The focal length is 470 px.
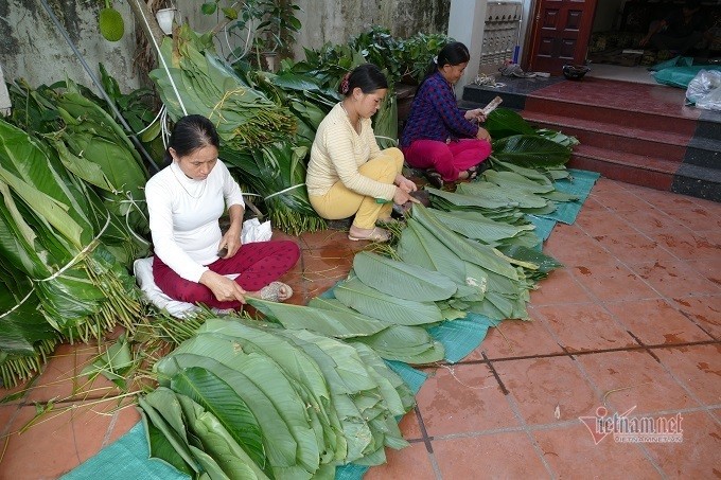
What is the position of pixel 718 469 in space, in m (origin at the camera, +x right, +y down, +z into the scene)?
(1.13, 0.72, 1.49)

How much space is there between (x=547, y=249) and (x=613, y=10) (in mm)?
6973

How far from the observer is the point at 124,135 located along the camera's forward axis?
2.28m

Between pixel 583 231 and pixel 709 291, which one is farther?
pixel 583 231

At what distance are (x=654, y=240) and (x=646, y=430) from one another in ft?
5.38

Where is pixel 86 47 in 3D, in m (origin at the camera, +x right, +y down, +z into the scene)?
(-1.70, -1.20, 2.94)

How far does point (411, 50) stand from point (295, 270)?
104 inches

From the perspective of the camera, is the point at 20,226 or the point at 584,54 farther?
the point at 584,54

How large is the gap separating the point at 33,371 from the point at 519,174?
2963 mm

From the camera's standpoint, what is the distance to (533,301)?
2.26 m

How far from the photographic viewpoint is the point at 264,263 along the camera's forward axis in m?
2.11

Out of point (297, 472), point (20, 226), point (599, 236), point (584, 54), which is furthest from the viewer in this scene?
point (584, 54)

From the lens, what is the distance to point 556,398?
67.5 inches

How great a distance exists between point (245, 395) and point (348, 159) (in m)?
1.43

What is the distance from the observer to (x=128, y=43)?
3.09 meters

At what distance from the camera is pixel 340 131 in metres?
2.43

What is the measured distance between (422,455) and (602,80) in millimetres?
5074

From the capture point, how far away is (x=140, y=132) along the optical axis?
242 centimetres

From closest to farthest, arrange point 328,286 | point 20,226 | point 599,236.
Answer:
point 20,226 < point 328,286 < point 599,236

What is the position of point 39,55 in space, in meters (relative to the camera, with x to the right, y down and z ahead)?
(-1.88, -1.08, 2.77)

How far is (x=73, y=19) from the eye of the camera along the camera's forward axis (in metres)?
2.84

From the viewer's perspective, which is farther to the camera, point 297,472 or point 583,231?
point 583,231

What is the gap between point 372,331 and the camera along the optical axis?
5.87 ft
